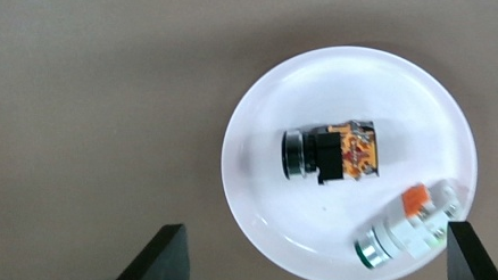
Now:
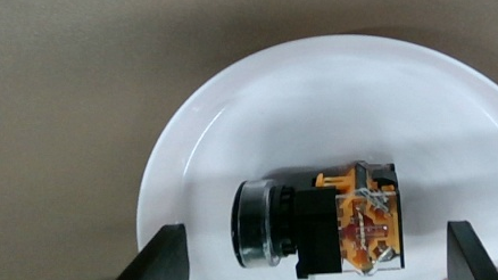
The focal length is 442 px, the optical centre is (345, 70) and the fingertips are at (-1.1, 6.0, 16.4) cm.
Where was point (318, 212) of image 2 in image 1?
[330, 144]
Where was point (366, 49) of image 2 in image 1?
[357, 54]
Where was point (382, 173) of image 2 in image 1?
[366, 124]
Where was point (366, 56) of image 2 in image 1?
[357, 58]
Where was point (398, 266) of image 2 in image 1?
[375, 176]
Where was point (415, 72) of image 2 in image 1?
[385, 67]
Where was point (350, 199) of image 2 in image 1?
[348, 137]
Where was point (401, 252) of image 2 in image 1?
[377, 167]
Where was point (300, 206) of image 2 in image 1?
[320, 142]
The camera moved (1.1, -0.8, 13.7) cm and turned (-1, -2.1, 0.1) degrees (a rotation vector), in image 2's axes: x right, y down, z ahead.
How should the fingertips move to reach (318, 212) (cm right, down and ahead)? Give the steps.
Same point in image 1: (330, 144)
Lens distortion: small
Corrected for the turn = (330, 144) rotated by (1, 2.1, -0.1) degrees = (346, 136)
Shift in y = 136 - 212 = -76 px
Pixels from centre = 136 - 70 = 66 px
Depth = (focal length × move down - pixels from centre × move ahead) / shift = (442 × (-0.8) - 66 × 13.7) / (-76) = (-353.6 - 904.2) / (-76) = -1257.8 / (-76) = 16.6 cm
Right of the camera = (x - centre x) × depth / focal length = (318 - 345) × 16.6 / 442 = -1.0 cm
Down from the camera = (y - centre y) × depth / focal length = (212 - 70) × 16.6 / 442 = 5.3 cm
From the fingertips = (right, down, depth) - fingertips = (-1.0, 5.3, 16.6) - (-1.1, 6.0, 16.4) = (0.1, -0.7, 0.2) cm
Is that point where the fingertips would close? yes
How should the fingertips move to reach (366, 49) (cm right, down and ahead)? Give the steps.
Same point in image 1: (357, 54)
Lens distortion: small
Corrected for the turn = (357, 54) rotated by (1, 2.1, -0.1) degrees = (373, 46)
Shift in x = 373 - 366 = 7 px, too small to triangulate
Depth ≈ 17.4 cm
Right of the camera = (x - centre x) × depth / focal length = (366 - 345) × 17.4 / 442 = 0.8 cm
Down from the camera = (y - centre y) × depth / focal length = (49 - 70) × 17.4 / 442 = -0.8 cm
From the fingertips = (right, down, depth) - fingertips = (0.8, -0.8, 17.4) - (-1.1, 6.0, 16.4) = (1.9, -6.8, 1.0) cm
Is that point where the fingertips would close? no
